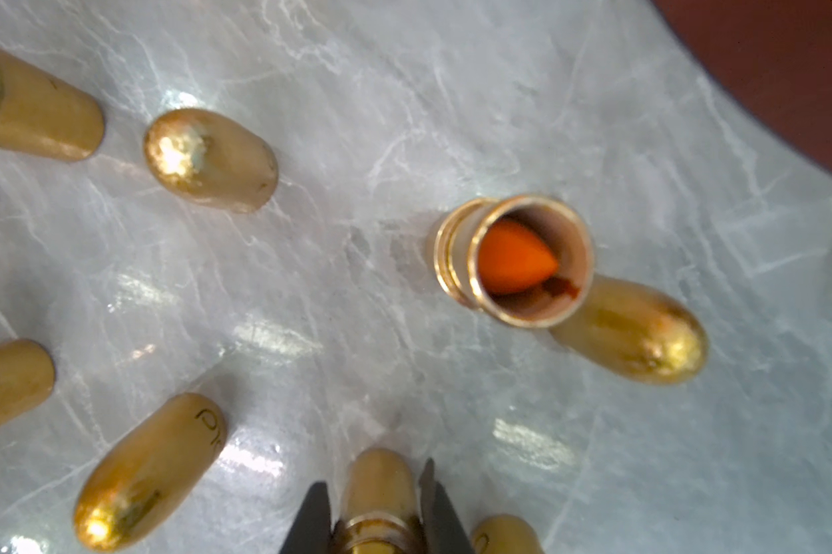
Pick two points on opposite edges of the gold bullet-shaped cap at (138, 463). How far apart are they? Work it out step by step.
Real size ≈ 1.7 cm
Edge pixels: (117, 442), (179, 504)
Size in the image = √((179 − 117)² + (504 − 442)²) = 88 px
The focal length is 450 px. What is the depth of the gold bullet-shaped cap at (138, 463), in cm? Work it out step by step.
Depth = focal length × real size ÷ size in the image = 450 × 1.7 ÷ 88 = 8.7 cm
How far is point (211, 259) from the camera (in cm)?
11.8
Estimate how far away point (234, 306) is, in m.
0.118
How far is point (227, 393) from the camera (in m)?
0.118
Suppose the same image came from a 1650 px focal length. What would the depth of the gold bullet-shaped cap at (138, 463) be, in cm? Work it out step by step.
Depth = focal length × real size ÷ size in the image = 1650 × 1.7 ÷ 88 = 31.9 cm
